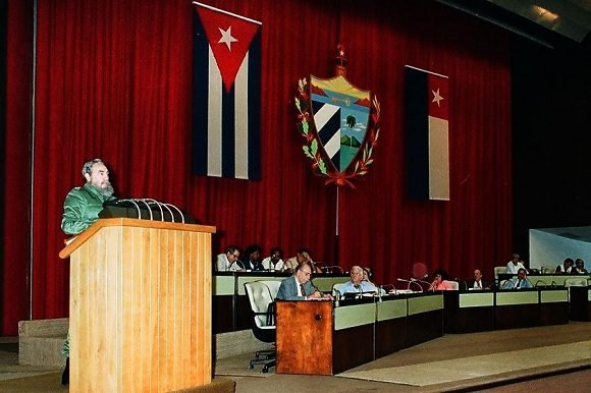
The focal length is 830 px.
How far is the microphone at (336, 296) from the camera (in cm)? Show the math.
Edges: (333, 286), (338, 306)
True span across the line of sight ≈ 17.6 cm
Span in the image = √((338 − 333)² + (306 − 286)²) = 21 px
Distance = focal length × true span ÷ span in the image = 830 × 17.6 ÷ 21 = 695.6 cm
